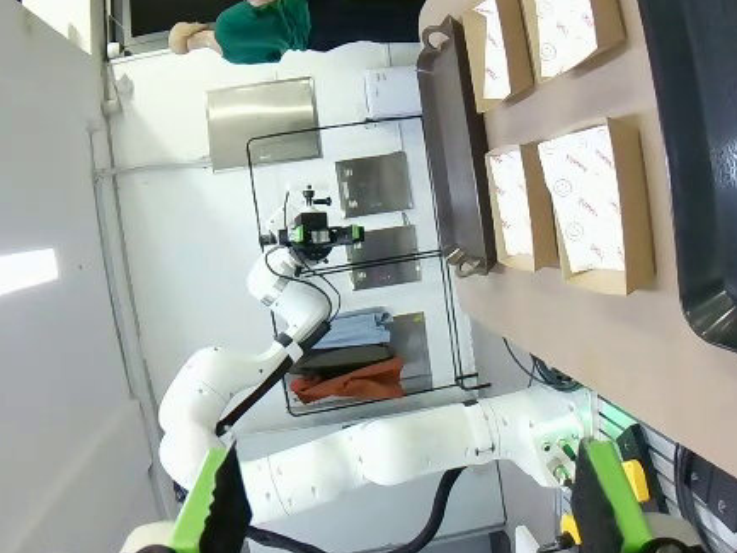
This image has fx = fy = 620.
The point at 63,334 — depth?
325 centimeters.
I want to know how far the point at 455,434 is from the camera.
98 centimeters.
If you measured straight from the point at 63,334 to the point at 734,422 with a ruler, what would you get?
352 centimeters.
What is the distance between the camera and the point at 734,422?
37 centimeters.
Give me the direct distance from the point at 470,111 to the point at 455,434.
51 centimeters.
The point at 14,89 is how far from the camera?
291 centimeters.
Tell me how far into the scene the point at 470,111 sits, measured from the camera.
84 centimeters.
